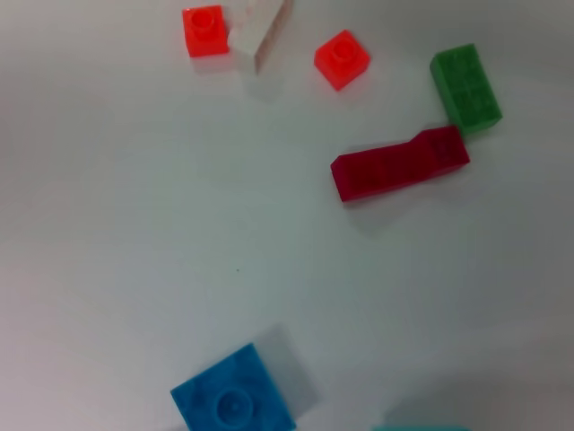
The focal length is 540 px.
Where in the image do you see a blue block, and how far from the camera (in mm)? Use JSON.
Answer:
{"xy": [233, 405], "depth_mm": 177}

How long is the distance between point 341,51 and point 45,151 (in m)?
0.117

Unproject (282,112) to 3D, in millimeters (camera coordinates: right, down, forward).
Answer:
(-4, -41, 210)

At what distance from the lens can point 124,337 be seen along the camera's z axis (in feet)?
0.623

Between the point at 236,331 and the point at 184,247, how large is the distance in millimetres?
36

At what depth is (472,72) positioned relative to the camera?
202 millimetres

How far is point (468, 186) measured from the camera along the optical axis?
205mm

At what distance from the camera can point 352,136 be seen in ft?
0.683

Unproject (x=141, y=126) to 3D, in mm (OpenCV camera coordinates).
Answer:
(-57, -35, 208)

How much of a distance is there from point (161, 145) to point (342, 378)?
0.354 feet

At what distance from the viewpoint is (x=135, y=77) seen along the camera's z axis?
212mm

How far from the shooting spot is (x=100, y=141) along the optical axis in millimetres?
206

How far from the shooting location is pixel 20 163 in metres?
0.204

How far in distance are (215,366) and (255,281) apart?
0.033 m

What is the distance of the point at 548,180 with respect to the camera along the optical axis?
206mm

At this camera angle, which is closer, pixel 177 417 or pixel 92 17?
pixel 177 417
